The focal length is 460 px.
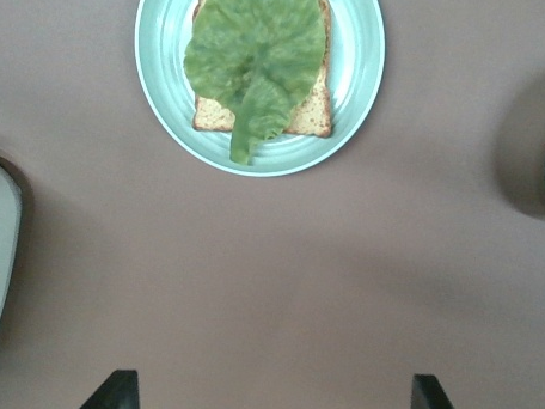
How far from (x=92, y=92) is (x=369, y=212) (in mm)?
267

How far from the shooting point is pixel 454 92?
1.251 ft

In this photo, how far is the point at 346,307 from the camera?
0.443 meters

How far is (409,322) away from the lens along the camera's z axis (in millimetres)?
438

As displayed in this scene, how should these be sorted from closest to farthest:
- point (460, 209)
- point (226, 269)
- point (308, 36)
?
point (308, 36)
point (460, 209)
point (226, 269)

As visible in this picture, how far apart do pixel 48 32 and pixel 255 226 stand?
24.3 centimetres

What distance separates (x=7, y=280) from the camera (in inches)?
18.15

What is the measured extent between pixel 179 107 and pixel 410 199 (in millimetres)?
216

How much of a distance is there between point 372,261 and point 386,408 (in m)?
0.167

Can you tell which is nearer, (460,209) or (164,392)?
(460,209)

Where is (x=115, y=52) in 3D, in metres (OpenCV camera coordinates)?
(-0.134, -0.130, 0.410)

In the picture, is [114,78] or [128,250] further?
[128,250]

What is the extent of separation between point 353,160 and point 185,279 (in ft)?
0.651

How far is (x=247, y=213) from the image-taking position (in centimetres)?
43.2

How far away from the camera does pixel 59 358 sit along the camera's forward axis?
19.75 inches

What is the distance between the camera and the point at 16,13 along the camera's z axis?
16.24 inches

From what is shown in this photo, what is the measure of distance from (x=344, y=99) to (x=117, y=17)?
202 millimetres

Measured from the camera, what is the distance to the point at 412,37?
37.5cm

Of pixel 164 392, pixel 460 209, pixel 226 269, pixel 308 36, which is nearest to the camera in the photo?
pixel 308 36

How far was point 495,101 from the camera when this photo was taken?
379 millimetres

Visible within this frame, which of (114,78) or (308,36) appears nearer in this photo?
(308,36)

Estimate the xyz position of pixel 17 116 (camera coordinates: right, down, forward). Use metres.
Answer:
(-0.230, -0.079, 0.437)

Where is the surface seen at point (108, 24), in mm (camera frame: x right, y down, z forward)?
(-138, -151, 405)
